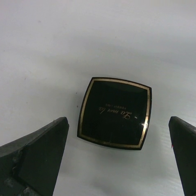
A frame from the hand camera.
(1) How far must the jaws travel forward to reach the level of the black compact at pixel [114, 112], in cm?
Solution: 1.6cm forward.
